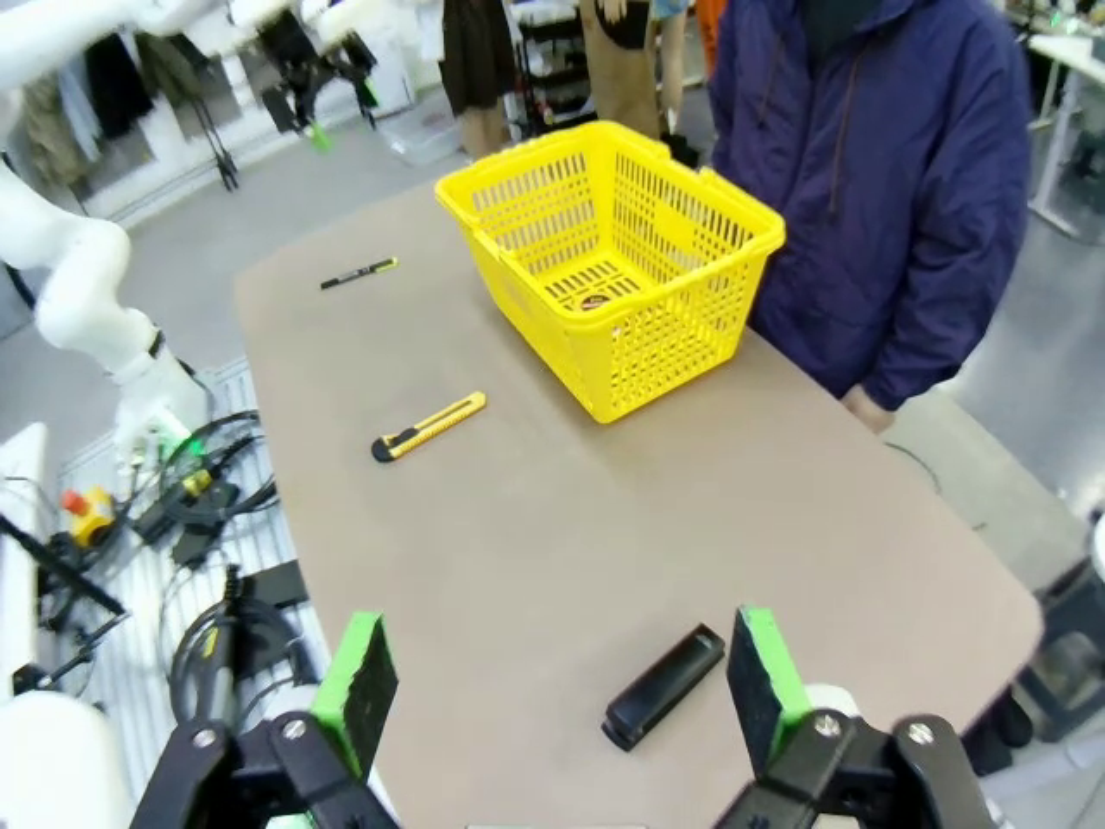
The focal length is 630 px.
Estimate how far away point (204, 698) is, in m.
0.62
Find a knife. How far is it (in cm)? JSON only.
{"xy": [427, 427], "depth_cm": 70.7}
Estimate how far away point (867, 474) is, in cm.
59.4
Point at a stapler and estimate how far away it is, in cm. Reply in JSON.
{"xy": [667, 688], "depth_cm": 45.5}
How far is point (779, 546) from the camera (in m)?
0.56
